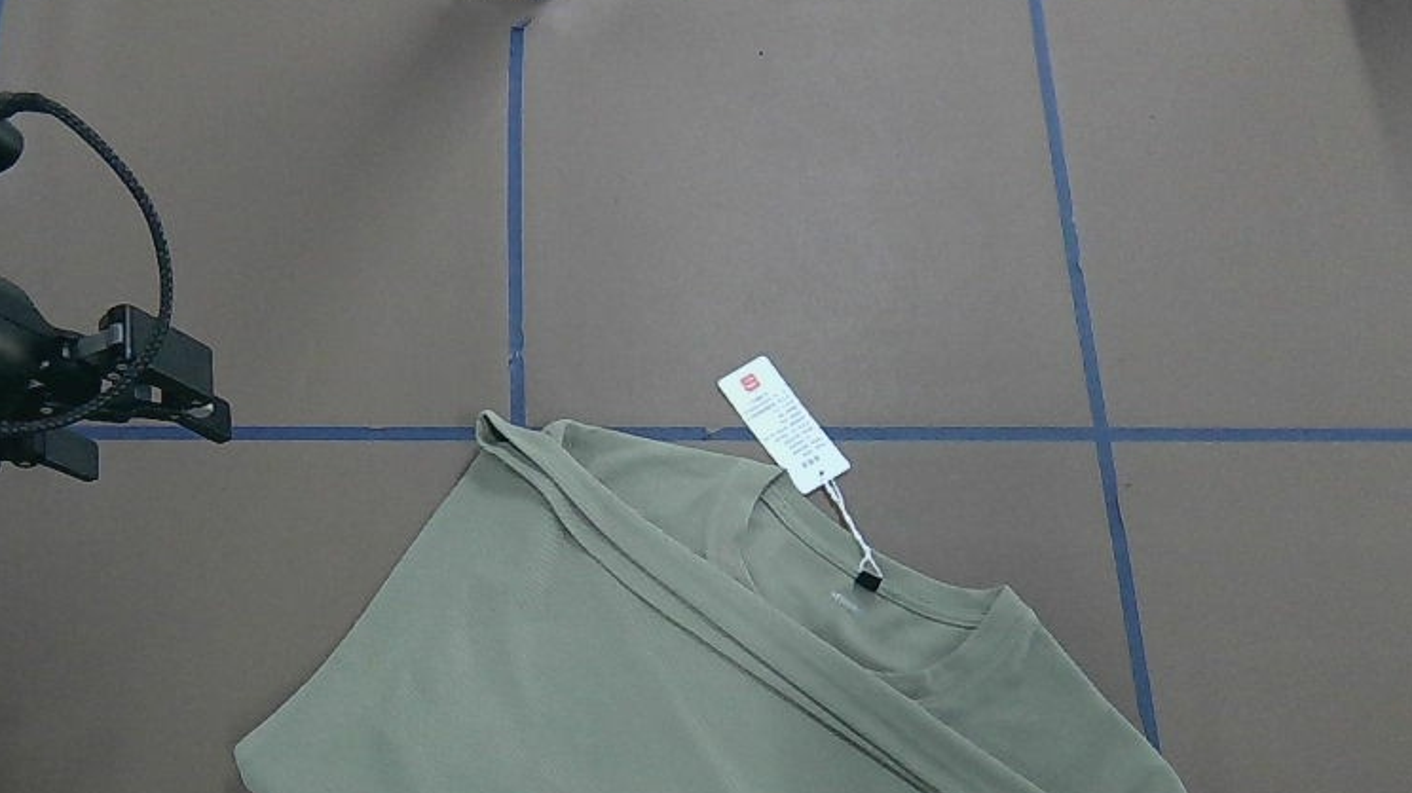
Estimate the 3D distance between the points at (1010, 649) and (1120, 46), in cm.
51.3
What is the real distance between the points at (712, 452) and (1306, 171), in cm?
50.9
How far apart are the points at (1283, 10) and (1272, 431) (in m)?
0.38
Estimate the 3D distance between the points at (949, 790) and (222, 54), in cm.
75.6
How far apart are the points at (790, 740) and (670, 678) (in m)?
0.08
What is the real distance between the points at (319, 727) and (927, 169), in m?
0.60
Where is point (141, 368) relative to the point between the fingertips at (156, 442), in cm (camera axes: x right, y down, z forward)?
2.6, -2.0, -11.0
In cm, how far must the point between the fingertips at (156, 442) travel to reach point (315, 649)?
20.4
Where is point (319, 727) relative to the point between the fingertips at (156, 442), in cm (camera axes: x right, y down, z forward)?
6.5, 15.9, 11.3
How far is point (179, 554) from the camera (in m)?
0.86
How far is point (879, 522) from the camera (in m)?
0.88
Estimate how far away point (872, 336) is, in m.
0.93
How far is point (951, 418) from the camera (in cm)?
90.5
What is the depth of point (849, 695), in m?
0.83
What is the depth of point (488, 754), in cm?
80.4
